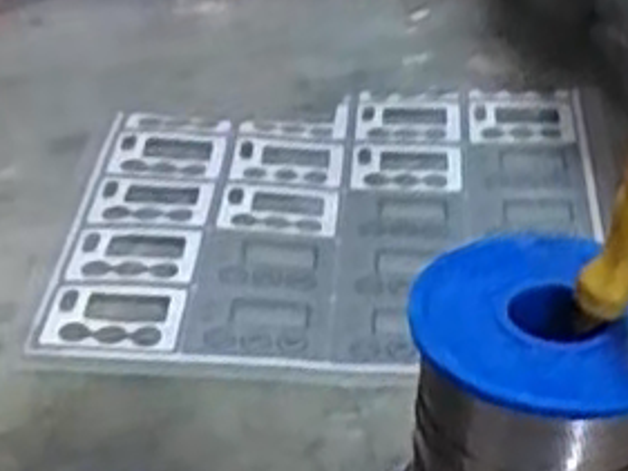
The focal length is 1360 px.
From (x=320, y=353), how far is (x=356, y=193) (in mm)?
96

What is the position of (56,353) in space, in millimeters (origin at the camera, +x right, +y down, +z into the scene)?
(-73, 34, 390)

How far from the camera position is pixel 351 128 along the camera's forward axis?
0.510m

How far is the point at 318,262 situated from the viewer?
0.430 m

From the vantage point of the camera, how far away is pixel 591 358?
293mm

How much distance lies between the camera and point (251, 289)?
414mm

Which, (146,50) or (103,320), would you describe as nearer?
(103,320)

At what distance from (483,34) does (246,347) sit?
0.232m

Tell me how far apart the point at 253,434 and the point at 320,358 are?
0.036m

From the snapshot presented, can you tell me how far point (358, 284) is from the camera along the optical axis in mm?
421

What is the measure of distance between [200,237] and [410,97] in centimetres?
13.9

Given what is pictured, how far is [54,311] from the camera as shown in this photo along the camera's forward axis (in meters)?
0.404

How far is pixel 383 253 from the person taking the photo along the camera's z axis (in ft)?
1.444

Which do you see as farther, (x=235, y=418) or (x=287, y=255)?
(x=287, y=255)

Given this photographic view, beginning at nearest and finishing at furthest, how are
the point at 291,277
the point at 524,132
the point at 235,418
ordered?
1. the point at 235,418
2. the point at 291,277
3. the point at 524,132

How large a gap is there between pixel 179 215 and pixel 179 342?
2.75 inches

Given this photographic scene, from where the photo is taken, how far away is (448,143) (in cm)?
49.9

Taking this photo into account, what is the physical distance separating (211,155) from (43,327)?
117 millimetres

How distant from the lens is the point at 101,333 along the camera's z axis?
0.398 m

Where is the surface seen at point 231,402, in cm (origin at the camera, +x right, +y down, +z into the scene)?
(-2.3, 4.6, 37.4)

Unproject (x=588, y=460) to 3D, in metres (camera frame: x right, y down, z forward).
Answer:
(0.060, 0.050, 0.294)

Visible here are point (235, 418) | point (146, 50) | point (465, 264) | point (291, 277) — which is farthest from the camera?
point (146, 50)

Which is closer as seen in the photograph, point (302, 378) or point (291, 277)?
point (302, 378)
